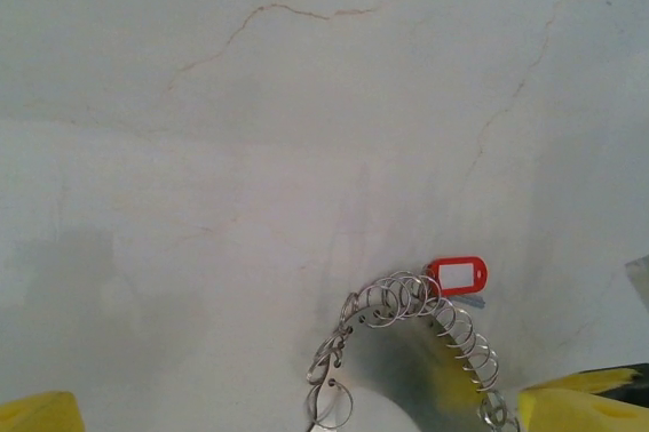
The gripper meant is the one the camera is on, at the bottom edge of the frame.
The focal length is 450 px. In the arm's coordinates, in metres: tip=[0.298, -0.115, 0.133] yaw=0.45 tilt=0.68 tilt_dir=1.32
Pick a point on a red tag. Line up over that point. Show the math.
Red tag: at (461, 274)
Spot straight below the gripper: (181, 340)
Offset right in the image ≈ 0.166 m
Offset up in the image ≈ 0.026 m
Image right, in the arm's axes = (cos(yaw), sin(yaw)) = (cos(0.45), sin(0.45)) = (0.900, 0.435)
Image up, in the arm's axes = (-sin(yaw), cos(yaw)) = (-0.435, 0.900)
Move = offset right × image right + offset up × image up = 0.166 × (0.900, 0.435) + 0.026 × (-0.435, 0.900) = (0.138, 0.096) m
Goal = tip + move = (0.298, -0.115) + (0.138, 0.096) = (0.436, -0.019) m
Length of the move = √(0.138² + 0.096²) = 0.168 m
Lined up before the move (within 0.02 m)? 0.168 ≥ 0.02, so no
